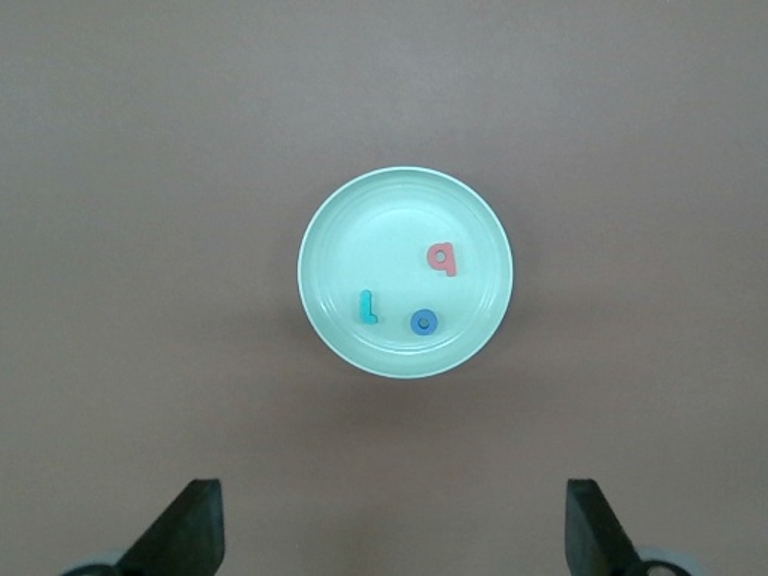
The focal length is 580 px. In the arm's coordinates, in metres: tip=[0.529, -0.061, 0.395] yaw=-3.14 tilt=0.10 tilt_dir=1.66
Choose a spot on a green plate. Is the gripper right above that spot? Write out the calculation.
Green plate: pixel (406, 253)
Spot straight below the gripper: (418, 258)
Offset right in the image ≈ -0.012 m
Offset up in the image ≈ 0.005 m
Image right, in the arm's axes = (cos(yaw), sin(yaw)) = (cos(-3.14), sin(-3.14)) = (-1.000, -0.002)
Image up, in the arm's axes = (-sin(yaw), cos(yaw)) = (0.002, -1.000)
Move = offset right * image right + offset up * image up = -0.012 * (-1.000, -0.002) + 0.005 * (0.002, -1.000) = (0.012, -0.005) m
Target = tip + move = (0.529, -0.061) + (0.012, -0.005) = (0.541, -0.066) m
Length of the move = sqrt(0.012^2 + (-0.005)^2) = 0.013 m
Lined up (within 0.02 m)? 0.013 < 0.02, so yes
